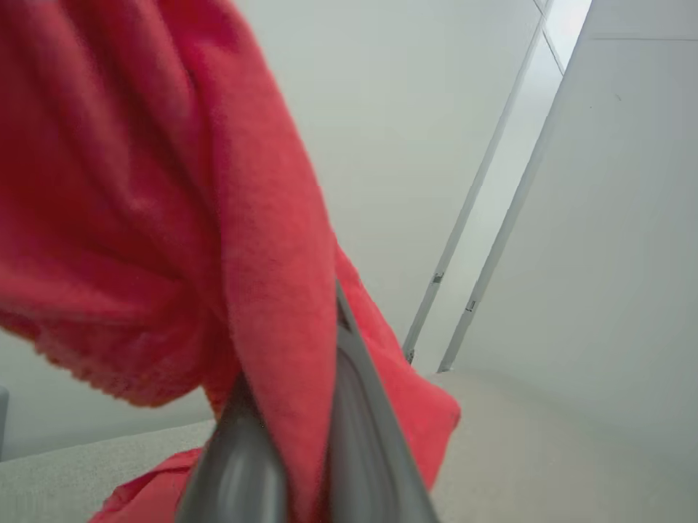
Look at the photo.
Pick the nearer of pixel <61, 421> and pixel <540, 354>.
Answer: Pixel <61, 421>
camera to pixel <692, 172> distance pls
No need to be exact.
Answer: Roughly 73 centimetres
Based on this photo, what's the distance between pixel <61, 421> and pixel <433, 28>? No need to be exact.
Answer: Roughly 96 centimetres
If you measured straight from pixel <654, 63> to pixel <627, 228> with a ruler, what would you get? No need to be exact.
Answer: Roughly 36 centimetres
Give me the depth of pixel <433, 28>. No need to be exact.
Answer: Roughly 71 centimetres
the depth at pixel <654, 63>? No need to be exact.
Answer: Roughly 78 centimetres
